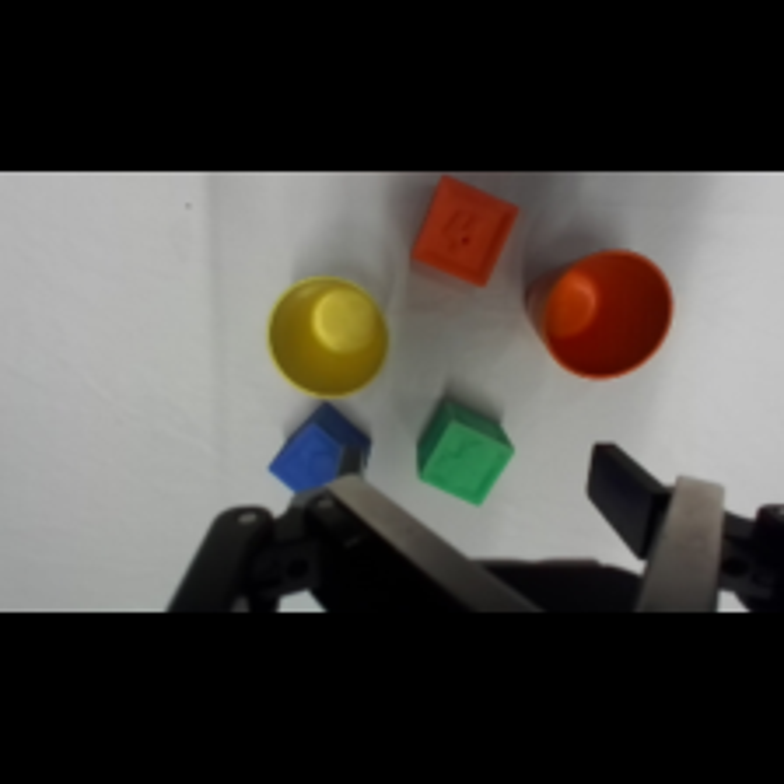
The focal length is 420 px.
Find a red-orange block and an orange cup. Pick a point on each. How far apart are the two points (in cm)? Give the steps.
Red-orange block: pixel (463, 232), depth ≈ 27.8 cm
Orange cup: pixel (607, 313), depth ≈ 32.3 cm
Offset across the image ≈ 12.5 cm
Depth offset = 32.3 - 27.8 = 4.5 cm
Distance = √(offset across the image² + depth offset²) = √(12.5² + 4.5²) = 13.3 cm
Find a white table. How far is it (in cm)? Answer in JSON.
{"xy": [124, 316], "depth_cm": 34.9}
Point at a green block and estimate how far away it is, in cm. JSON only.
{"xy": [463, 449], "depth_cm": 32.1}
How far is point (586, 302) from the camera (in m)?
0.335
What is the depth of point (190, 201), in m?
0.322
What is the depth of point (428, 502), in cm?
39.2
